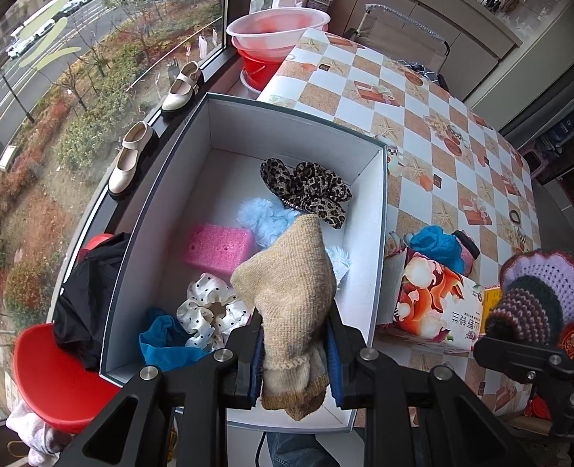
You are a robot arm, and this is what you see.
Would the blue cloth located at x=166, y=339 be more than 10 centimetres from the camera in this shot? Yes
how far apart the dotted white scrunchie located at x=210, y=311 and the beige knitted sock located at x=289, y=289 About 15.9 centimetres
distance camera the pink sponge located at x=218, y=247 About 24.0 centimetres
How far is the open grey box located at x=376, y=228 from me, looking through this camera? About 22.2 centimetres
The open grey box located at x=376, y=228 is how far from the pink sponge located at x=218, y=247? About 15.3 centimetres
nearer the camera? point x=354, y=268 or the beige knitted sock located at x=289, y=289 The beige knitted sock located at x=289, y=289
